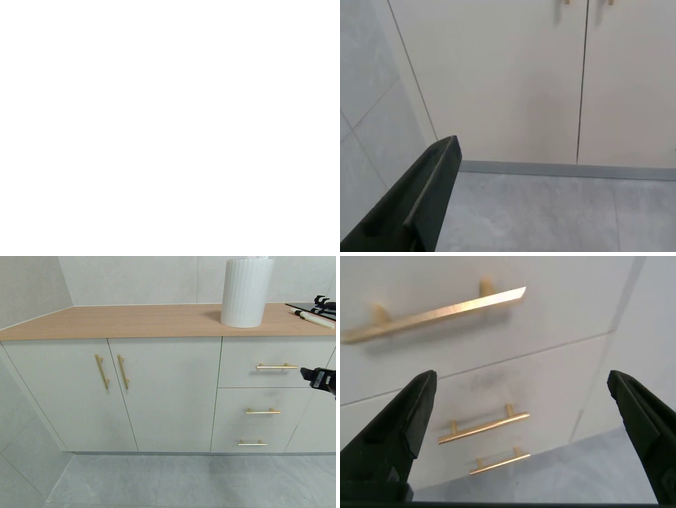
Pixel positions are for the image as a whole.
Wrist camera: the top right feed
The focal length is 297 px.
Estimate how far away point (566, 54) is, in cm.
64.1
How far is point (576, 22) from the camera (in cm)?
59.1
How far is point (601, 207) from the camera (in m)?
0.906
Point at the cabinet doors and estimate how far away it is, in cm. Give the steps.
Position in the image: (530, 72)
Opposite edges: (418, 76), (580, 76)
Span in the image = 580 - 418 = 162 px
True span ≈ 38.3 cm
Distance = focal length · true span / span in the image = 297 · 38.3 / 162 = 70.2 cm
